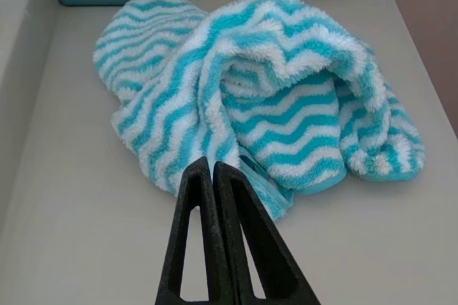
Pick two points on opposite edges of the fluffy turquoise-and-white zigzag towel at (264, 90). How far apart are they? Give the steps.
Real size ≈ 18.2 cm
Edge pixels: (119, 135), (374, 57)
Size in pixels = √((374 − 119)² + (135 − 57)²) = 267 px
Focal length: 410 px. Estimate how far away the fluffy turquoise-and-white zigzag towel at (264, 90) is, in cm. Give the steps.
Distance = focal length × real size ÷ size in pixels = 410 × 18.2 ÷ 267 = 27.9 cm
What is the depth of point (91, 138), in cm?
34.3
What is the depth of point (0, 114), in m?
0.30
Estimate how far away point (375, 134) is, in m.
0.29
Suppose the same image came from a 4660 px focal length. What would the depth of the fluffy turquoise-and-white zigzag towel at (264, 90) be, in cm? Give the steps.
Distance = focal length × real size ÷ size in pixels = 4660 × 18.2 ÷ 267 = 317.6 cm
